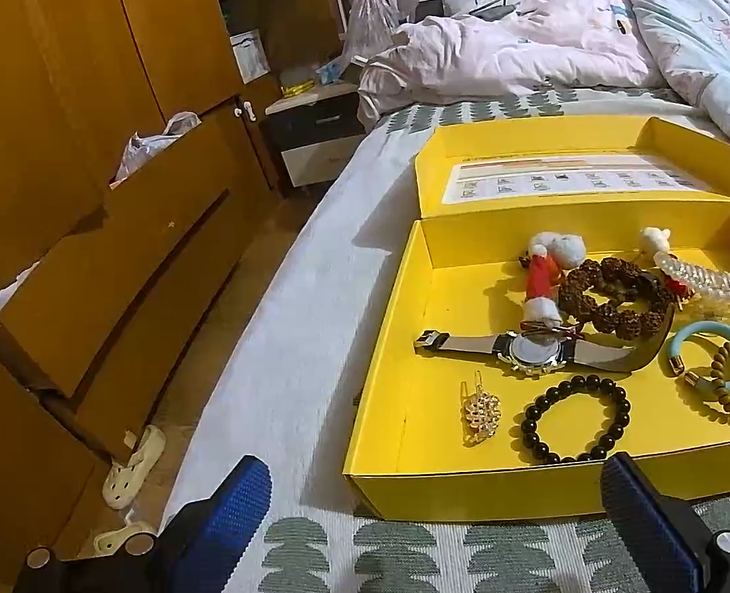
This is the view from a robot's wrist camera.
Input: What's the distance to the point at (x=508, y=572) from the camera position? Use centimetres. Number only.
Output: 17.1
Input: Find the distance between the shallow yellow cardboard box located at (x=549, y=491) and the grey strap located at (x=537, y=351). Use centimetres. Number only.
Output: 11.3
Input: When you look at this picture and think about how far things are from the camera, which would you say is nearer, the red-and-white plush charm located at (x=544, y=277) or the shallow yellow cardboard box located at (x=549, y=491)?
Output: shallow yellow cardboard box
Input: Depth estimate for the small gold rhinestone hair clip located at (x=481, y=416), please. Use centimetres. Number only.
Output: 23.9
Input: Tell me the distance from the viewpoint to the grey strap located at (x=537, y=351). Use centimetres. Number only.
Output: 25.6
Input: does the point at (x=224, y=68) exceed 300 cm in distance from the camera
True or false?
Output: false
